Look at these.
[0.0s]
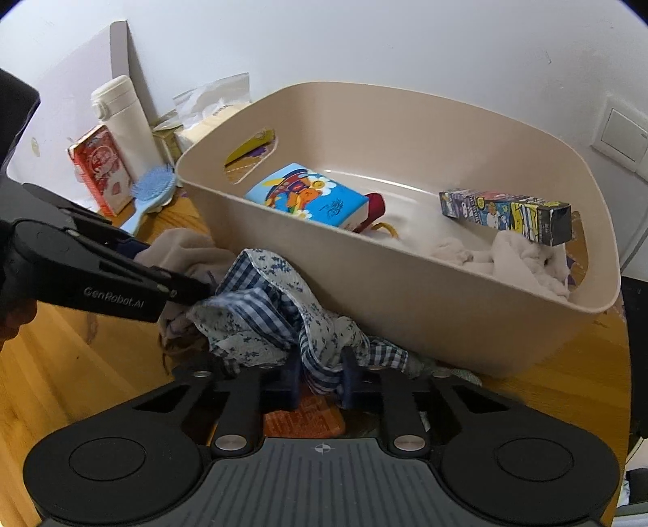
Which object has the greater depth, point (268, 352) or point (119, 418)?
Point (268, 352)

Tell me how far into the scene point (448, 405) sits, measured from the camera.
2.8 inches

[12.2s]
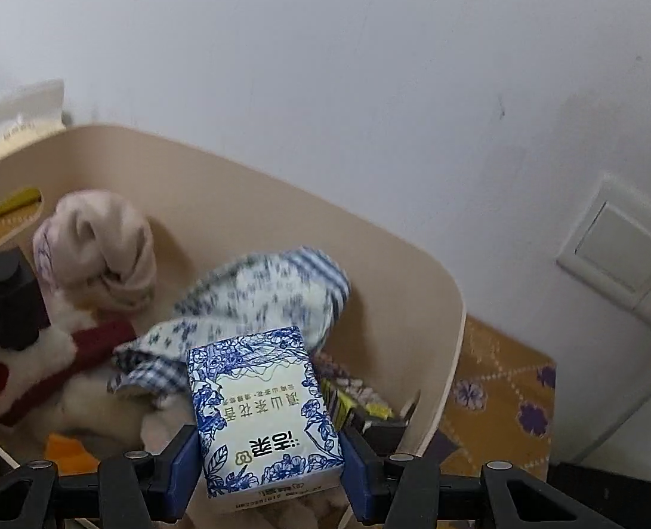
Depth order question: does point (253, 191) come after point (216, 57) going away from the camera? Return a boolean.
False

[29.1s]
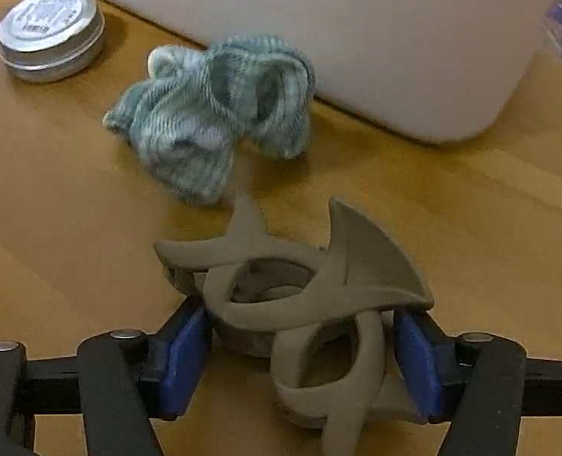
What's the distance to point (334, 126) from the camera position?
8.7 inches

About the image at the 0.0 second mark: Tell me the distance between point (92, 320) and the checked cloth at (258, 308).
9.9 inches

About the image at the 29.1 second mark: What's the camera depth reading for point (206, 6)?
8.4 inches

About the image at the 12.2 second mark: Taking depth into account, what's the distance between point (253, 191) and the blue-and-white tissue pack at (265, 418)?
6.6 inches

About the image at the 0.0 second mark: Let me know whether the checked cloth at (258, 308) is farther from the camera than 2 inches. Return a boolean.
True

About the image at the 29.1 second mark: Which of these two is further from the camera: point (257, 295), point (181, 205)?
Point (181, 205)

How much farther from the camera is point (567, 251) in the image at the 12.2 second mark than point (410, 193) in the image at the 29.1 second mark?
4.2 inches

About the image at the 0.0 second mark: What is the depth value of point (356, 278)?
5.9 inches

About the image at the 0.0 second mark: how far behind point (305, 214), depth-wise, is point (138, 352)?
2.5 inches

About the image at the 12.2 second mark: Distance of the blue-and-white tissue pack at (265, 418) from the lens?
4.9 inches

